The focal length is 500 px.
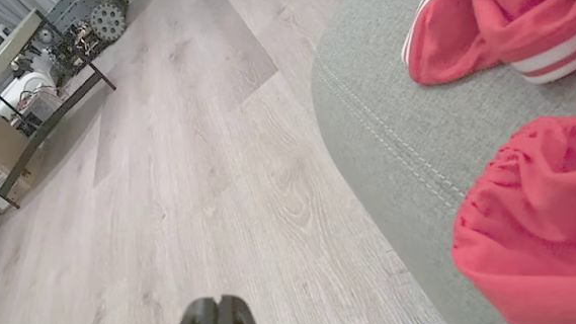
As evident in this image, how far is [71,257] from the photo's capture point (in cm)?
141.1

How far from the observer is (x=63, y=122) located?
8.578 feet

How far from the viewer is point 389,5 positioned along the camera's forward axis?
16.64 inches

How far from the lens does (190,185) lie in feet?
4.07

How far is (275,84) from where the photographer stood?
130.4 centimetres

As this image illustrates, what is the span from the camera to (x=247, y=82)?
1.42 m

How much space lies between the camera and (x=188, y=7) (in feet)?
7.79

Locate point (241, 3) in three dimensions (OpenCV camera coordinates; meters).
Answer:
(-0.170, -0.553, 1.881)

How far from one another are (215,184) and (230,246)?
9.05 inches

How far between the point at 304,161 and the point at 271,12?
2.556 ft

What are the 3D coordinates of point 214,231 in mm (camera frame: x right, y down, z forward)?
(-152, 145, 1040)

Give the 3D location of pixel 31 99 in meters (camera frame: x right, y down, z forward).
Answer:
(-1.409, -0.350, 2.708)

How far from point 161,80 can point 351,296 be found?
1.43m

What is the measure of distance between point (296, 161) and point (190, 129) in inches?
21.23

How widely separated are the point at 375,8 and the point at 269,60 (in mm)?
1005

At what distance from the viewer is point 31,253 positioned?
164.9 cm

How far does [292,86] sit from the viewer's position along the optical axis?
124.5 cm
